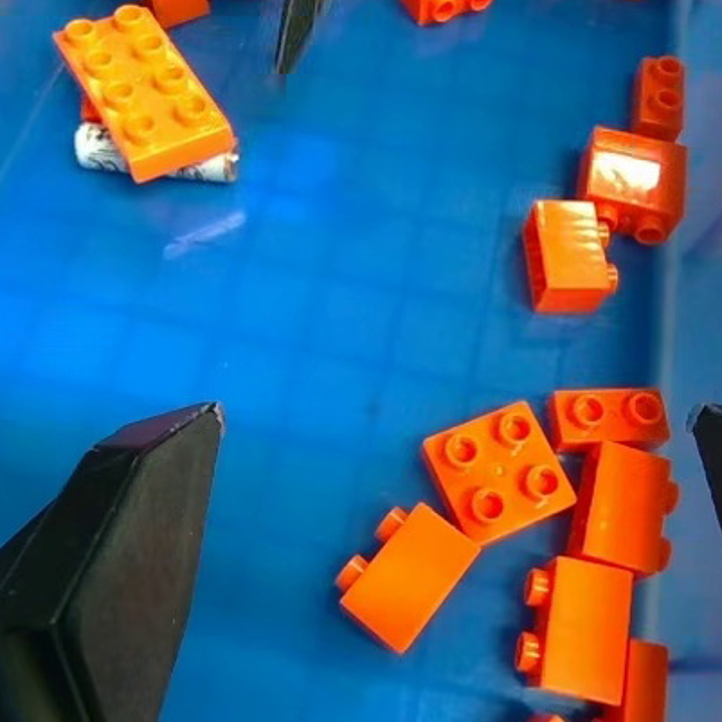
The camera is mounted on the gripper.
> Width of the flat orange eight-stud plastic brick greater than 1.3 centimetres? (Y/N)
Y
